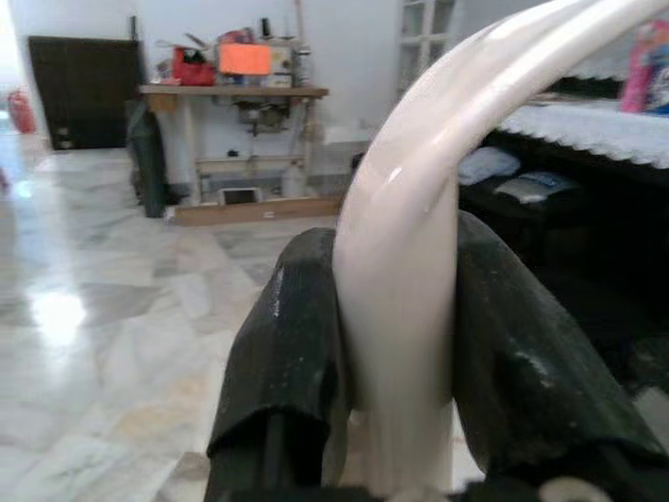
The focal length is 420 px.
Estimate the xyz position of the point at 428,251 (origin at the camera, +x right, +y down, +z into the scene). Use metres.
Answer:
(0.013, 0.001, 0.061)

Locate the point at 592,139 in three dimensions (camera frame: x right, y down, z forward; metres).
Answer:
(0.751, -0.305, 1.241)

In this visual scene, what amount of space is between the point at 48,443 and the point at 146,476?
0.887 feet

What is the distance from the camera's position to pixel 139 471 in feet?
3.09

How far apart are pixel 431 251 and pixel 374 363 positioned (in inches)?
0.87

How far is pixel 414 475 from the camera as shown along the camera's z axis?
79 mm

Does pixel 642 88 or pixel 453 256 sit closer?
pixel 453 256

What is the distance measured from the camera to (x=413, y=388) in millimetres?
71

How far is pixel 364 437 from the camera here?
75mm

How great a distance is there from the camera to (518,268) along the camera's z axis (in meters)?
0.07

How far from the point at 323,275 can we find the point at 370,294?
0.01 m

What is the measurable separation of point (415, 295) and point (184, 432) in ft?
3.74

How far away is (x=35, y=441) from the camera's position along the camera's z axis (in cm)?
100.2

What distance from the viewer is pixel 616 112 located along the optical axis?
1187 mm

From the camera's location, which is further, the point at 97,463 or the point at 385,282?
the point at 97,463

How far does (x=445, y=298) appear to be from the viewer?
0.214 ft
